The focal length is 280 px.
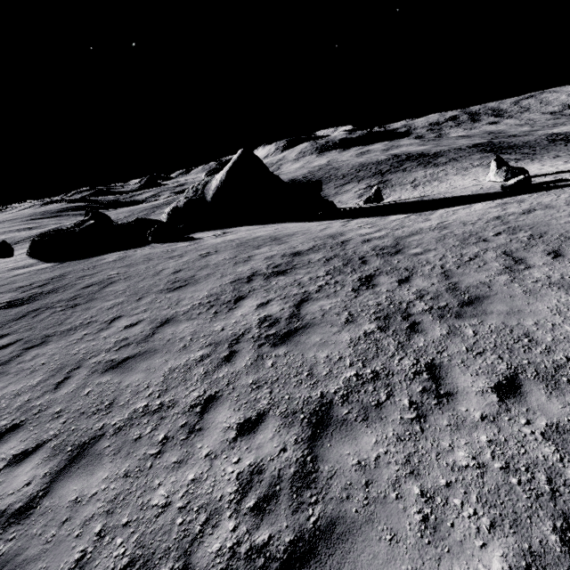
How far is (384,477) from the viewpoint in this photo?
3645 millimetres

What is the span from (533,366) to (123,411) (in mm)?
7409

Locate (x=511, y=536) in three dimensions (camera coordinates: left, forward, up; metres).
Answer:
(-2.33, 2.92, -2.58)

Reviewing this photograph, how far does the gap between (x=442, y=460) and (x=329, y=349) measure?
275 cm

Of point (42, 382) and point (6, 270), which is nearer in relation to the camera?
point (42, 382)

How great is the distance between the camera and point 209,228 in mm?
24375

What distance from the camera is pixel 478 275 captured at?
7641 mm

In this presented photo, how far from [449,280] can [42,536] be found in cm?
930

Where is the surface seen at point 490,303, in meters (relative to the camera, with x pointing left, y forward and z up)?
(-4.64, 6.45, -0.41)

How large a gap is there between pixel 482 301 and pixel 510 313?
648mm

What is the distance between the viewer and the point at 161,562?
328 centimetres

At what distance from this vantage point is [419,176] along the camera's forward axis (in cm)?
5172

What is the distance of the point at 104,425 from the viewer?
5.32m

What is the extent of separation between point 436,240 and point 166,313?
978 cm

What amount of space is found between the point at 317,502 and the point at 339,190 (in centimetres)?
5785

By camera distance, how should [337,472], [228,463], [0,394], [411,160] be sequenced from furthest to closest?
[411,160] → [0,394] → [228,463] → [337,472]

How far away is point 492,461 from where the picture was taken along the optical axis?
3578 mm

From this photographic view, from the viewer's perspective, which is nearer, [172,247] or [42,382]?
[42,382]

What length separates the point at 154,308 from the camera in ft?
31.2

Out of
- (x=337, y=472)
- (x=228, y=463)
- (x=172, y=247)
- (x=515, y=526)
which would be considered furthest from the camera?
(x=172, y=247)

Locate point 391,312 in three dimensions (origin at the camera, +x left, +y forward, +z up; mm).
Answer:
(-2560, 6855, -653)

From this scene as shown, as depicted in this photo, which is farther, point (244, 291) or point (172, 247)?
point (172, 247)

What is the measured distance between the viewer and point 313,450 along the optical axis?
4148 mm
